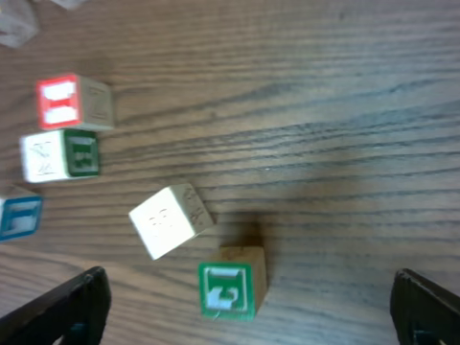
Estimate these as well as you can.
Q: How far away from the fingertips is the green-faced cube located at (x=60, y=154)?
Options: 14.9 cm | 23.6 cm
A: 14.9 cm
Q: After going 8.2 cm forward, am I still short of the red-bordered white cube located at (x=75, y=99)?
Options: No | Yes
A: Yes
Q: hmm, the red-bordered white cube located at (x=75, y=99)... left of my hand or right?
Options: right | left
A: left
